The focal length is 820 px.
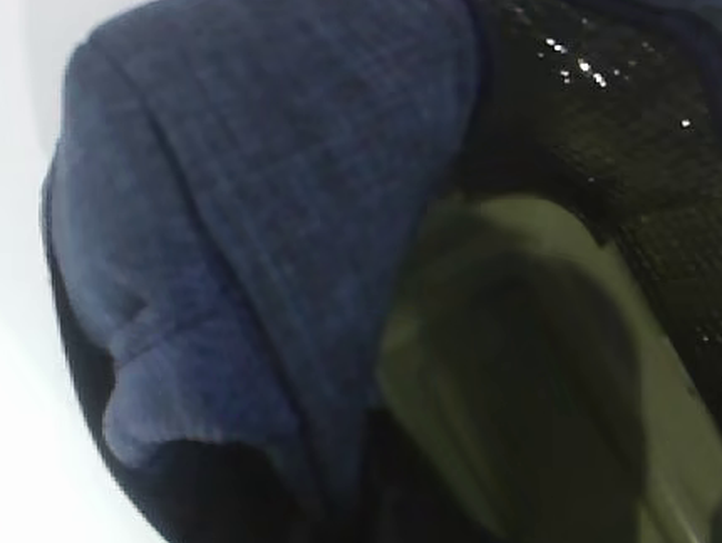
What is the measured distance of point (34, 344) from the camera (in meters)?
0.308

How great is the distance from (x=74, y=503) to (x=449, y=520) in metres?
0.259

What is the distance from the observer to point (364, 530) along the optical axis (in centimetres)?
8.9

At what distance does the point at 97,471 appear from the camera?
311mm

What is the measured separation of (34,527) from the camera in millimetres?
310

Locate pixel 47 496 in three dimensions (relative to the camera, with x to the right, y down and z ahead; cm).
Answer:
(-11.8, 8.5, 31.0)

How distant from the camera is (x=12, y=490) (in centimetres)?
30.9

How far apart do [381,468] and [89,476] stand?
243mm

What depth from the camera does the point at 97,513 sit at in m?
0.311

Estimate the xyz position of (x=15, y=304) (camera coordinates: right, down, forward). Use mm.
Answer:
(-130, 12, 307)

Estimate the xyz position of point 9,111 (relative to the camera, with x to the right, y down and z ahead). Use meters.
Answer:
(-0.132, -0.060, 0.304)

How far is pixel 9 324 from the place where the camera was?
1.006 ft

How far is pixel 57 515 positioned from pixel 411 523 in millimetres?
262

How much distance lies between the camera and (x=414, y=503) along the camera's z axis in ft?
0.298

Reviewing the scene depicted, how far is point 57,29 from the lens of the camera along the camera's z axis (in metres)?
0.304
